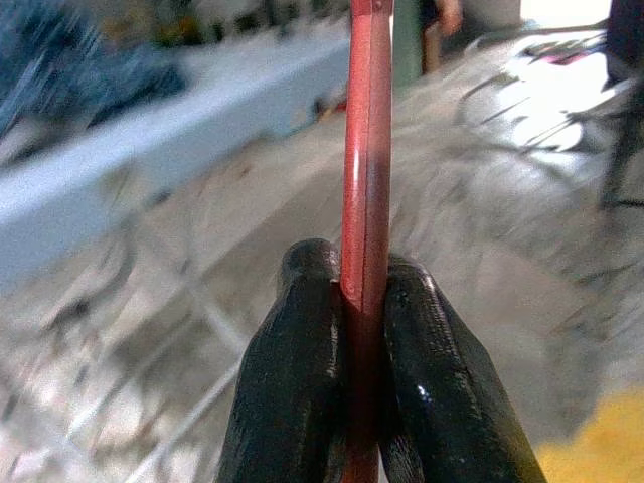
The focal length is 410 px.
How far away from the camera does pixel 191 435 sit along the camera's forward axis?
914mm

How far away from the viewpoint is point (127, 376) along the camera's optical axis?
1.070 m

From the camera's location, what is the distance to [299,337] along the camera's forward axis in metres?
0.063

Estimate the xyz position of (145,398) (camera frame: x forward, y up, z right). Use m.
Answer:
(1.036, -0.402, -0.459)

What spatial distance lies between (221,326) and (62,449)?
0.334 m

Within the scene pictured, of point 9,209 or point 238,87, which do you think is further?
point 238,87

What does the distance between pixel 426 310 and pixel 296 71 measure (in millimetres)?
444

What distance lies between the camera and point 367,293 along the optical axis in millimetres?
73

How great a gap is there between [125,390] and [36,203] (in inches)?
37.14

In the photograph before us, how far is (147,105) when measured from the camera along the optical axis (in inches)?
17.31

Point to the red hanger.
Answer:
(365, 150)

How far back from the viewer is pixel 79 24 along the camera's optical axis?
44.2cm

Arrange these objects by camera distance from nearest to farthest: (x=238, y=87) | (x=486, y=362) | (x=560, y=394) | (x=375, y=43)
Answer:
(x=486, y=362)
(x=375, y=43)
(x=238, y=87)
(x=560, y=394)

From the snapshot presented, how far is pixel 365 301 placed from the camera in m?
0.072

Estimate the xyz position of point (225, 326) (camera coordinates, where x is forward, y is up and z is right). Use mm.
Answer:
(879, -184, -215)

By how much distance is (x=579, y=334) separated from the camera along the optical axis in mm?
930

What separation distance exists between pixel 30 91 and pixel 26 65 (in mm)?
79

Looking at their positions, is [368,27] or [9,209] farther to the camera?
[9,209]
